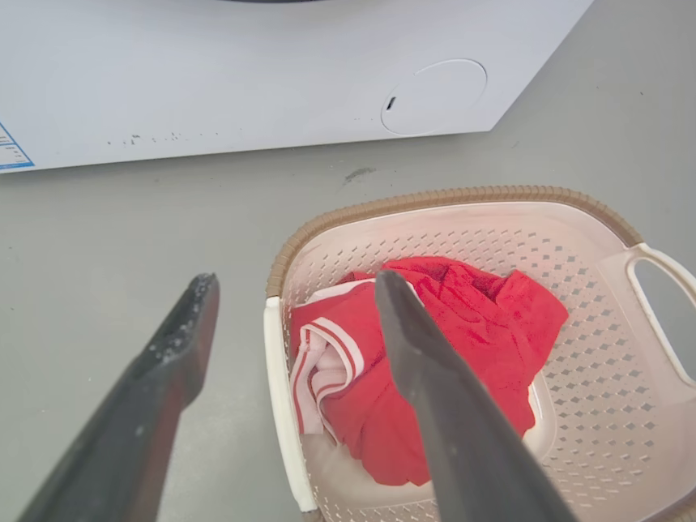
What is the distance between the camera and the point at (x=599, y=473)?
33.6cm.
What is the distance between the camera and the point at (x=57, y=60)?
28.7cm.
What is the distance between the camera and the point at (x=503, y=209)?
34.2cm.
